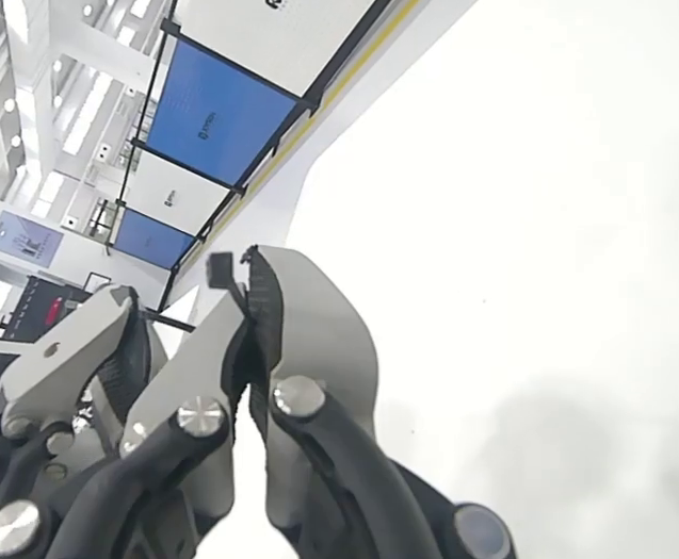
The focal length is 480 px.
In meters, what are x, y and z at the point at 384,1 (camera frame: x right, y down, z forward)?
(0.182, -1.230, 2.140)

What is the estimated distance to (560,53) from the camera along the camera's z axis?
0.324 metres

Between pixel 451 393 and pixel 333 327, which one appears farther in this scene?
pixel 451 393

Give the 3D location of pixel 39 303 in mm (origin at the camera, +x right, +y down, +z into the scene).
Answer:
(-1678, 138, 2452)

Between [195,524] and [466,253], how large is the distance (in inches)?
10.68

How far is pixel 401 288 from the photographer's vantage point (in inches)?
14.81

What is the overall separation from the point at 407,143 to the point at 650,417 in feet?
1.030

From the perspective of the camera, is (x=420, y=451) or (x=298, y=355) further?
(x=420, y=451)

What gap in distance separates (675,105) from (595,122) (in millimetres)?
40

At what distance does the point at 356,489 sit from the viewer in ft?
0.241

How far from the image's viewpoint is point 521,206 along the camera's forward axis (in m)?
0.302

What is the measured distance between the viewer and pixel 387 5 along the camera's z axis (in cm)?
225.8

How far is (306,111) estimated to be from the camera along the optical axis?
2.692 metres

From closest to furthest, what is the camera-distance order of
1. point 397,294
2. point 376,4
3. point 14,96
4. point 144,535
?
point 144,535 → point 397,294 → point 376,4 → point 14,96

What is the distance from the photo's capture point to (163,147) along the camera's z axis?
304.5cm

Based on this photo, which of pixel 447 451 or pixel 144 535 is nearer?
pixel 144 535

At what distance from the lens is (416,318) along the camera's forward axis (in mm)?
346

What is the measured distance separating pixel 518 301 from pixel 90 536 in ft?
0.825

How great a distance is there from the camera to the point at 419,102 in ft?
1.503

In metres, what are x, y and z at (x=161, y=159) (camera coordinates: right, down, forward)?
(-1.244, -0.829, 3.150)

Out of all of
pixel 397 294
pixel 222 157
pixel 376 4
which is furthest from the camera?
pixel 222 157

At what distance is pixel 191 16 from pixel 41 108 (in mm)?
3764

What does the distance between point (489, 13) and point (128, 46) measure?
579.3 centimetres
